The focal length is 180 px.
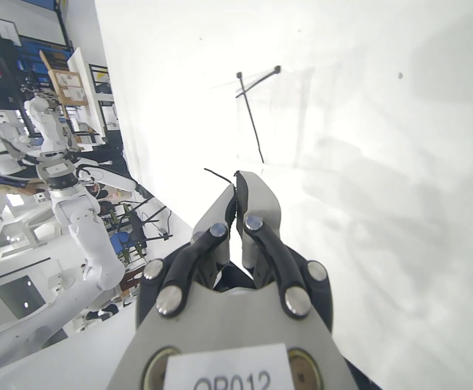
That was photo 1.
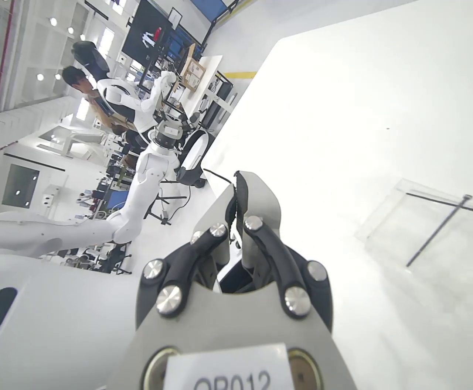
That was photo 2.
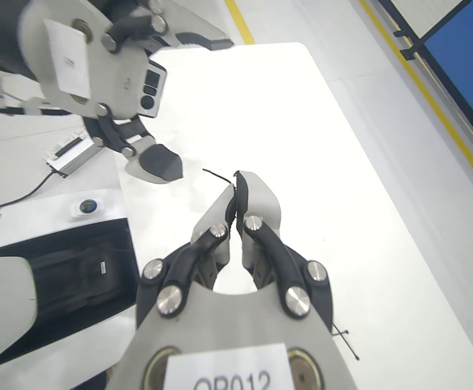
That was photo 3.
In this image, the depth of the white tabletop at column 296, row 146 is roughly 16.2 inches.
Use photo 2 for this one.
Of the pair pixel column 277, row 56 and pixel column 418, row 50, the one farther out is pixel column 277, row 56.
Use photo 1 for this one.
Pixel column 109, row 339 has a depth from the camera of 14.4 inches.
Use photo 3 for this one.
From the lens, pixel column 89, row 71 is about 4.4 inches away.
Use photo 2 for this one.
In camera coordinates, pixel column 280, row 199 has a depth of 14.6 inches.
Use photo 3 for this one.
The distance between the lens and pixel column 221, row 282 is 11.8 inches.
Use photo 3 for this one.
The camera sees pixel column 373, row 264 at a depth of 14.4 inches.
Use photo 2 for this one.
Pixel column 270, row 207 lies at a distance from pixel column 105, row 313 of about 16.7 inches.
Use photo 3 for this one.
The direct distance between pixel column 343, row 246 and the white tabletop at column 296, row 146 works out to 9.8 inches.
